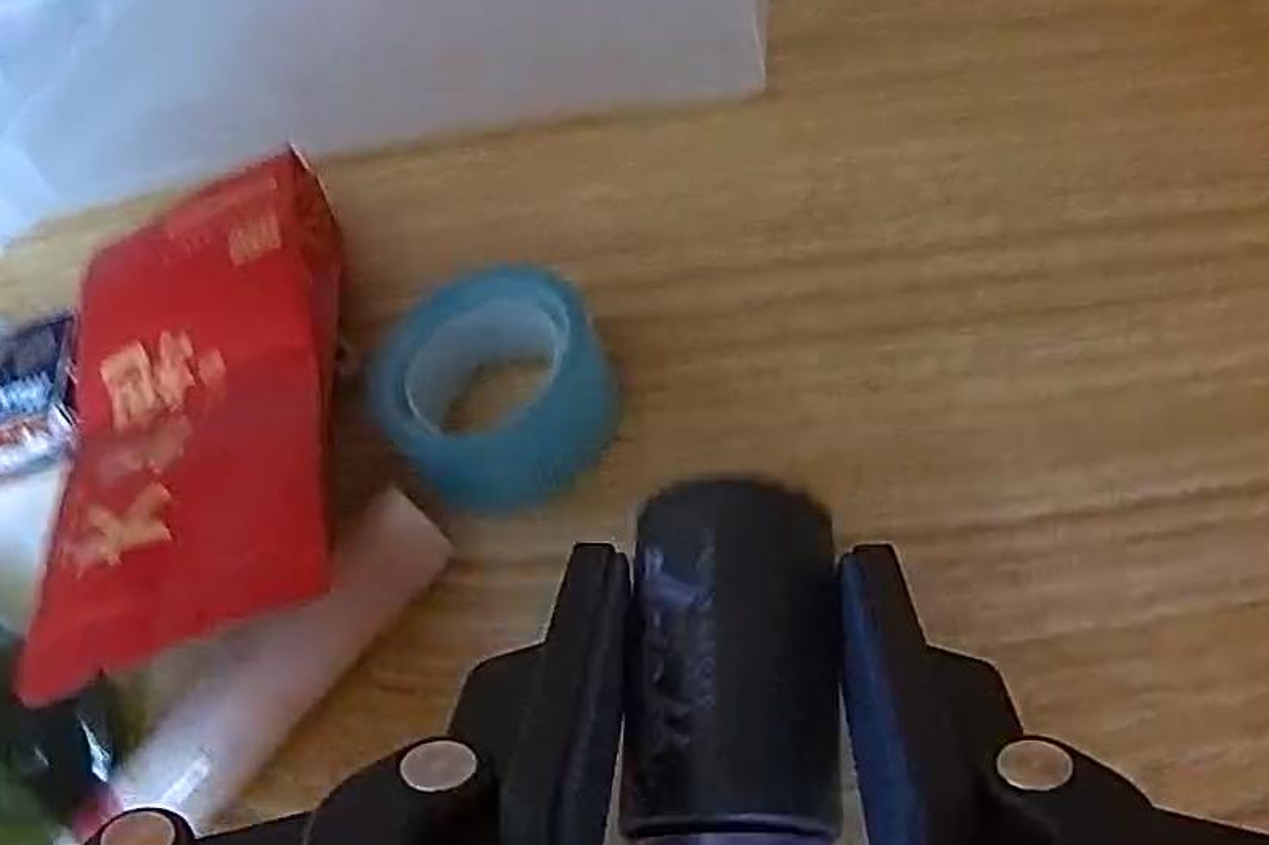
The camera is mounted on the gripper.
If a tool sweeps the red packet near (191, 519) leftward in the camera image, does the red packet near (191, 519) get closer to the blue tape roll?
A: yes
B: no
B
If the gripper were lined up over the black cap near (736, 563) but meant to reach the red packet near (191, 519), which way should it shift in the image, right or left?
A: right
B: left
B
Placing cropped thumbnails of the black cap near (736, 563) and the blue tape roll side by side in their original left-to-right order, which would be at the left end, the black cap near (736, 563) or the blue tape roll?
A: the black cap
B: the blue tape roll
B
